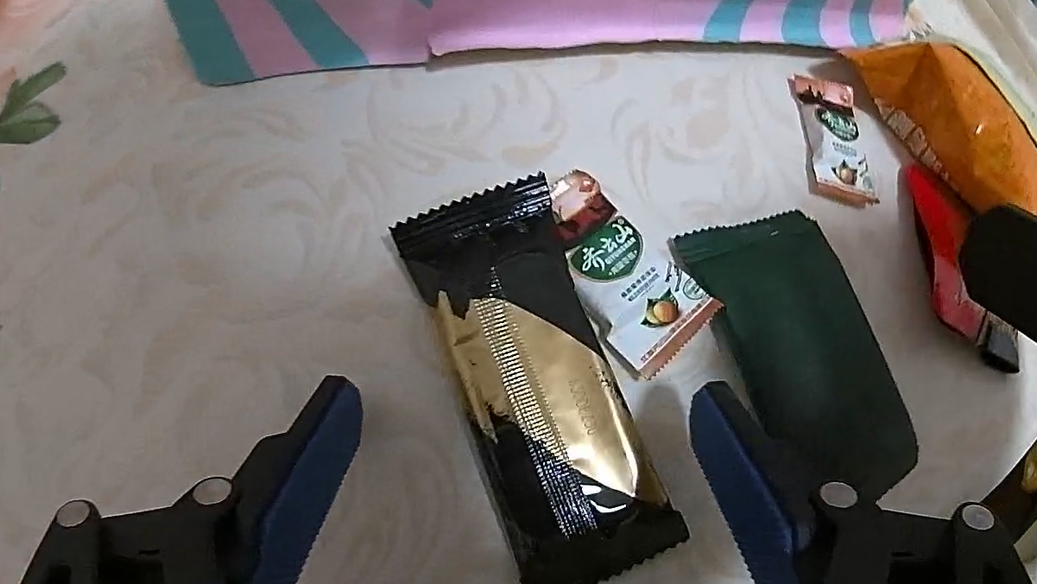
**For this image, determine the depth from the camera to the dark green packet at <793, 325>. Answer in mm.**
around 136 millimeters

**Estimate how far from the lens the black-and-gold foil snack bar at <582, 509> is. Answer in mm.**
around 109 millimeters

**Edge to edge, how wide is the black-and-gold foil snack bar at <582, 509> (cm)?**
around 3 centimeters

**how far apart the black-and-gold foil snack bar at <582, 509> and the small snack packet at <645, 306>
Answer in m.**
around 0.05 meters

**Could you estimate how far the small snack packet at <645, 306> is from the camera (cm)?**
around 14 centimeters

